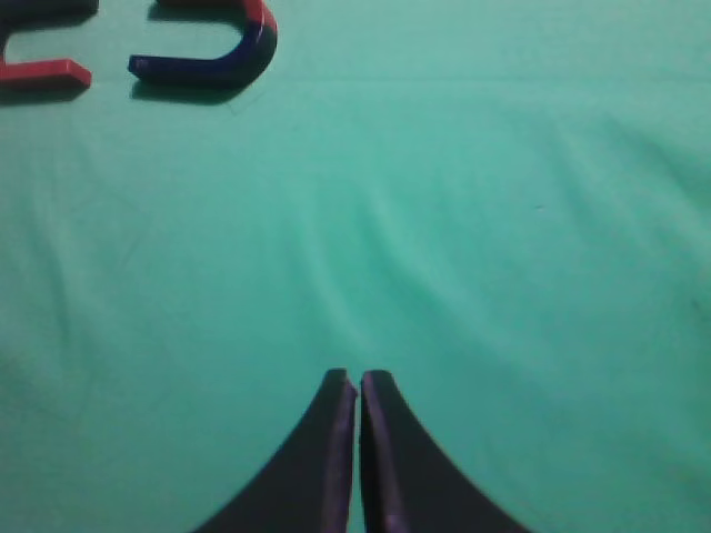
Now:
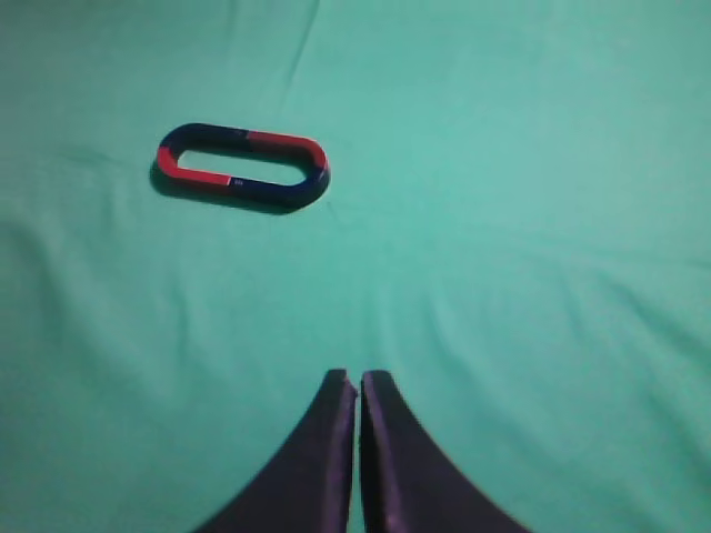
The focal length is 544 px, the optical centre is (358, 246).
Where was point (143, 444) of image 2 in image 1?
[90, 449]
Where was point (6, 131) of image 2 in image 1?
out of view
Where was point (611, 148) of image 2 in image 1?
out of view
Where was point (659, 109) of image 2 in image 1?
out of view
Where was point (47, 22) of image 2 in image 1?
out of view
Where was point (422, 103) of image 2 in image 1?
out of view
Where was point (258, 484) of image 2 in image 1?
on the gripper
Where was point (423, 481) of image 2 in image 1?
on the gripper
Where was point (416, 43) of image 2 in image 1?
out of view
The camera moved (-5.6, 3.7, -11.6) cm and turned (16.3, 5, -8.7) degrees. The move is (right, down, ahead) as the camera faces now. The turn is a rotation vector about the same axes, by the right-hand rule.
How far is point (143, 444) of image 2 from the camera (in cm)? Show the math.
Match in image 1: (90, 449)
Lens distortion: small
Without the rotation = (90, 449) rotated by (-16.3, -5, 8.7) degrees = (-70, 610)
Shift in x = -70 - 143 = -213 px
Pixels from centre = -70 - 358 = -428 px
Depth = (focal length · move right - pixels from centre · move ahead) / shift = (544 · (-5.6) - (-428) · (-11.6)) / (-213) = (-3046.4 - 4964.8) / (-213) = -8011.2 / (-213) = 37.6 cm
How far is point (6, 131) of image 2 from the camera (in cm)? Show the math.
Match in image 1: out of view, so can't triangulate
Depth by eye ≈ 53.2 cm
